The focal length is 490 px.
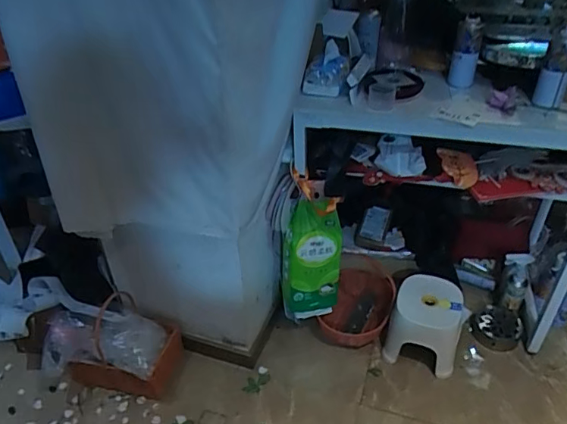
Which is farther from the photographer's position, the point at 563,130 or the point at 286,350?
the point at 286,350

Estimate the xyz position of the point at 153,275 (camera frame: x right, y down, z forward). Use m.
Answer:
(-0.348, 0.170, 1.305)

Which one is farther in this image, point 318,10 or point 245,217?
point 318,10

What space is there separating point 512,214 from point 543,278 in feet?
0.866

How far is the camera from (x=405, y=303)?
1461mm

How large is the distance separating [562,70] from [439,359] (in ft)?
2.682

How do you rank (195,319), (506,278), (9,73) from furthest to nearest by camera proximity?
1. (506,278)
2. (195,319)
3. (9,73)

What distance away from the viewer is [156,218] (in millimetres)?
1182

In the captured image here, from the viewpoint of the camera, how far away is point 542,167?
128.3 centimetres

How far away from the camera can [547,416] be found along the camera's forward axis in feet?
4.292

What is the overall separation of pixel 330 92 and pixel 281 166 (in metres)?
0.226

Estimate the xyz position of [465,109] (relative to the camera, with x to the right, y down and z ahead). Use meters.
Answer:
(0.437, -0.247, 1.171)

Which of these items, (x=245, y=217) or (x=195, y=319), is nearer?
(x=245, y=217)

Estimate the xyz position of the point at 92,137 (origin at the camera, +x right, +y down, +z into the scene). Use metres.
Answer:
(-0.408, -0.160, 1.042)

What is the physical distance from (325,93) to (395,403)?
86.6cm

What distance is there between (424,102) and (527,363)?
84.3 centimetres

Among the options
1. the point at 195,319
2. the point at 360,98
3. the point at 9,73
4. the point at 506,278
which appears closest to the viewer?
the point at 9,73

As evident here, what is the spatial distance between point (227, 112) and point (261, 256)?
0.458 m

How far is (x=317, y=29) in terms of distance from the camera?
1.223 m

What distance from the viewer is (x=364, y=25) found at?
1283 mm

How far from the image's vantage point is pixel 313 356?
1465 millimetres

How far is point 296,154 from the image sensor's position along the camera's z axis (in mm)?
1259

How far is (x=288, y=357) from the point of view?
1458 mm
